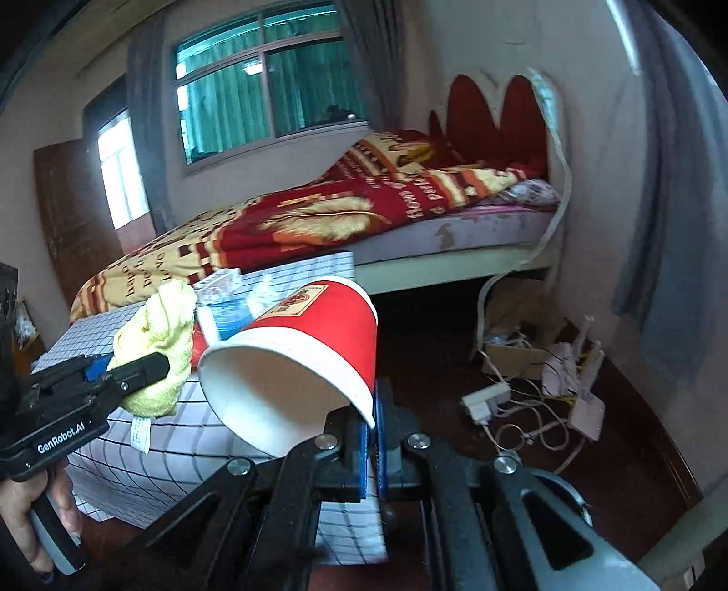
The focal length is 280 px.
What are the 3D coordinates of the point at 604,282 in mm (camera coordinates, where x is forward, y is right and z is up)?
(630, 738, 96)

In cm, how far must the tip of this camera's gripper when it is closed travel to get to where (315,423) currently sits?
3.2

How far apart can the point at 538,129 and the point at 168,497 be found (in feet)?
4.19

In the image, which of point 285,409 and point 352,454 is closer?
point 352,454

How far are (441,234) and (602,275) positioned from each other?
1.796ft

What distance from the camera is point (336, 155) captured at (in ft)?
6.19

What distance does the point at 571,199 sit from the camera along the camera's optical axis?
0.70 meters

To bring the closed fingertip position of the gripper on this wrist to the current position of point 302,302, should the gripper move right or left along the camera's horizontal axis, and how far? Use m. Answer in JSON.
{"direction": "left", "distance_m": 0.031}

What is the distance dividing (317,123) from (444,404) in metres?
2.24

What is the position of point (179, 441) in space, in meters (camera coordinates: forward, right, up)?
(0.232, -0.205, -0.140)

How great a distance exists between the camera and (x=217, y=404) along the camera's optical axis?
11.5 cm

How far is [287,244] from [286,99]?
1.92 meters

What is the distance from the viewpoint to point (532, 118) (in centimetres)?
66.6

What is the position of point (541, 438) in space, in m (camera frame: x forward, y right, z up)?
(0.579, 0.458, -0.328)

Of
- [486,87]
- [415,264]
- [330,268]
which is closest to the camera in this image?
[330,268]

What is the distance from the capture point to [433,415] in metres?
0.74

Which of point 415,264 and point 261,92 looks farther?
point 261,92

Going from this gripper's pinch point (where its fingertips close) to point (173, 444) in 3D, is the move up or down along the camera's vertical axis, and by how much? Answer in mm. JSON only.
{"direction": "down", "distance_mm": 107}

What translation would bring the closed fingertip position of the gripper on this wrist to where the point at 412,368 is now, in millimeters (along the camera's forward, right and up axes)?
(787, 148, -147)

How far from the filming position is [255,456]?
0.709 feet

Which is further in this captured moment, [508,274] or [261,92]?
[261,92]

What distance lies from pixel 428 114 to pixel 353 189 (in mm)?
1408

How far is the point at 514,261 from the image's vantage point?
2.679 feet

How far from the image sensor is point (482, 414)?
2.144 ft

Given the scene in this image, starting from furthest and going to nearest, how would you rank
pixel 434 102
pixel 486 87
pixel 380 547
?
pixel 434 102 > pixel 486 87 > pixel 380 547

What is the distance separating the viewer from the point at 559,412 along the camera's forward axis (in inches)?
24.56

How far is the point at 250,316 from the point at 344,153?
6.370ft
